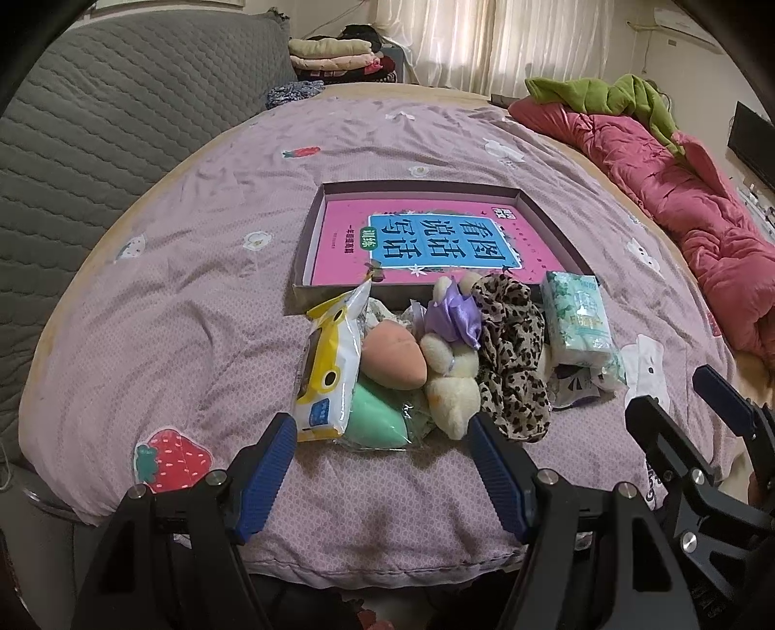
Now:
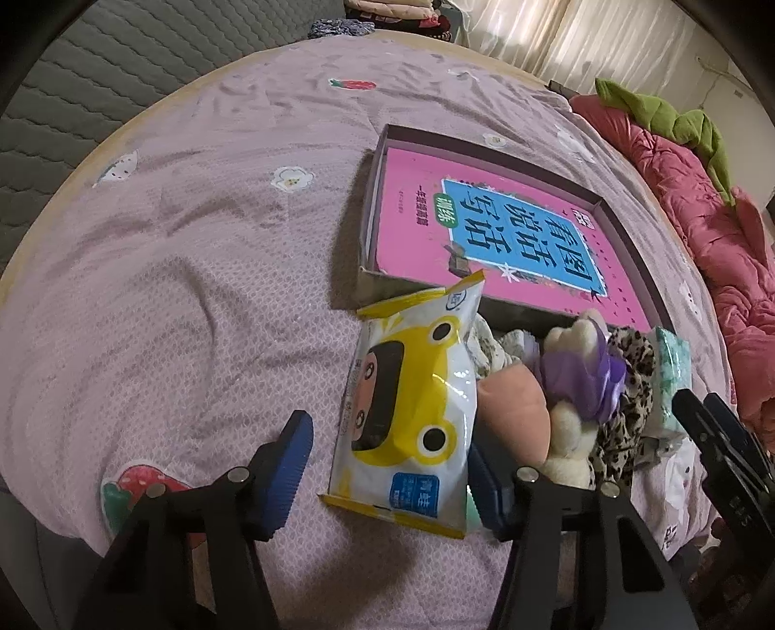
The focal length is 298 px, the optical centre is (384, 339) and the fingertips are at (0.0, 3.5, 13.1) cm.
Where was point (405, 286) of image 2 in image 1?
[324, 292]
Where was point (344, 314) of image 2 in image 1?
[290, 317]
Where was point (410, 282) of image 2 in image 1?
[324, 288]
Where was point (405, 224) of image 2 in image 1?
[336, 255]
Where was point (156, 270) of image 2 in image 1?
[172, 311]
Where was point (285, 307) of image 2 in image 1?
[254, 319]
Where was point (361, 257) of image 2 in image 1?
[294, 279]
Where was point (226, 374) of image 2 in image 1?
[221, 364]
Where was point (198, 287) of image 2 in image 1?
[200, 317]
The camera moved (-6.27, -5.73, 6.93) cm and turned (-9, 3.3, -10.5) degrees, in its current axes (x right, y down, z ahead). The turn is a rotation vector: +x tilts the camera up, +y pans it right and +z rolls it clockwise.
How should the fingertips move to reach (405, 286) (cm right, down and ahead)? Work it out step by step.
Same point in image 1: (324, 292)
Lens distortion: small
With the camera's turn undone = (324, 292) rotated by (9, -3.3, 10.5) degrees = (318, 229)
Parallax in x = 318 - 405 = -87 px
Pixels from centre = 318 - 384 = -66 px
Depth = (focal length × move right - pixels from centre × move ahead) / parallax = (298 × (-6.27) - (-66) × 6.93) / (-87) = (-1868.46 - (-457.38)) / (-87) = -1411.08 / (-87) = 16.2 cm
Right of the camera = (x - centre x) × depth / focal length = (405 - 384) × 16.2 / 298 = 1.1 cm
Down from the camera = (y - centre y) × depth / focal length = (286 - 339) × 16.2 / 298 = -2.9 cm
From the fingertips = (right, down, depth) - fingertips = (1.1, -2.9, 16.2) - (0.0, 3.5, 13.1) = (1.1, -6.4, 3.1) cm
Is that point where the fingertips would close? no
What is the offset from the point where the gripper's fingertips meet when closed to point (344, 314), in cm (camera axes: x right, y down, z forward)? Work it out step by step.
Same point in image 1: (290, 317)
Lens distortion: small
With the camera's turn undone = (290, 317) rotated by (9, -3.3, 10.5) degrees = (278, 249)
Parallax in x = 278 - 344 = -66 px
Pixels from centre = 278 - 384 = -106 px
Depth = (focal length × move right - pixels from centre × move ahead) / parallax = (298 × (-6.27) - (-106) × 6.93) / (-66) = (-1868.46 - (-734.58)) / (-66) = -1133.88 / (-66) = 17.2 cm
Right of the camera = (x - centre x) × depth / focal length = (344 - 384) × 17.2 / 298 = -2.3 cm
Down from the camera = (y - centre y) × depth / focal length = (314 - 339) × 17.2 / 298 = -1.4 cm
From the fingertips = (right, down, depth) - fingertips = (-2.3, -1.4, 17.2) - (0.0, 3.5, 13.1) = (-2.3, -4.9, 4.1) cm
Is that point where the fingertips would close? no
